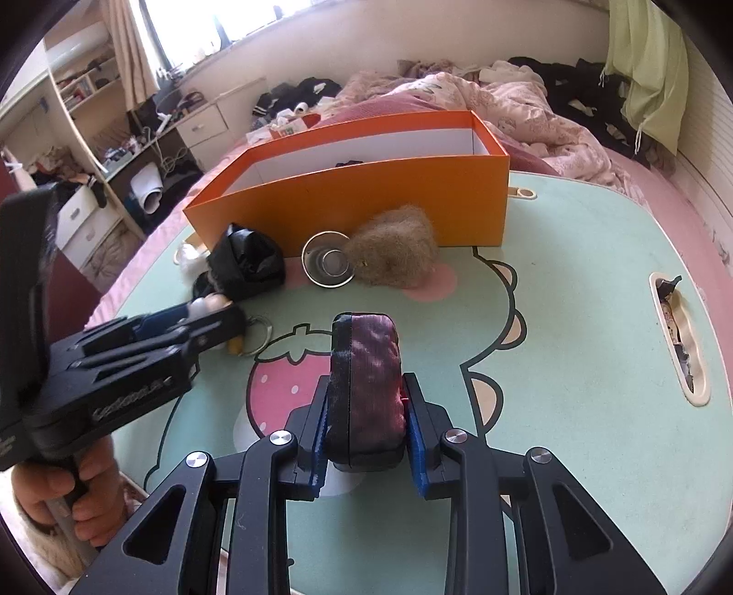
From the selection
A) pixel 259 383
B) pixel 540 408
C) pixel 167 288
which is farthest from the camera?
pixel 167 288

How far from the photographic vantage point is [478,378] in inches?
5.11

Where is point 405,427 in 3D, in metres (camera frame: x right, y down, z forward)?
(0.012, 0.036, 0.083)

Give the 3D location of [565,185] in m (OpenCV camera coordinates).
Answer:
(0.190, -0.123, 0.200)

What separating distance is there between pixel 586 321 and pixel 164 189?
160.7 centimetres

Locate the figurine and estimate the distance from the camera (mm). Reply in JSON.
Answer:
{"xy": [209, 302], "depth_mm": 165}

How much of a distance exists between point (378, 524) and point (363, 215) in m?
0.185

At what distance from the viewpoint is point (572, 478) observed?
0.159 ft

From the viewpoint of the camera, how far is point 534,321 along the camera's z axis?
0.451ft

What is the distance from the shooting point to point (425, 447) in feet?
0.226

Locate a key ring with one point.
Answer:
[261,334]

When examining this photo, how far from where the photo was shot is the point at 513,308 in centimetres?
14.7

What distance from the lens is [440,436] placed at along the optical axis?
0.074 m

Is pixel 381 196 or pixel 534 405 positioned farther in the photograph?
pixel 381 196

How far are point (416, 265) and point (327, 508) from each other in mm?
146

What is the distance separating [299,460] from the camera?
0.068 m

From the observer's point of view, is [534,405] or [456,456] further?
[534,405]

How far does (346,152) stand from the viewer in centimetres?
25.6

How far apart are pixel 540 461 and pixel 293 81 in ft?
4.683
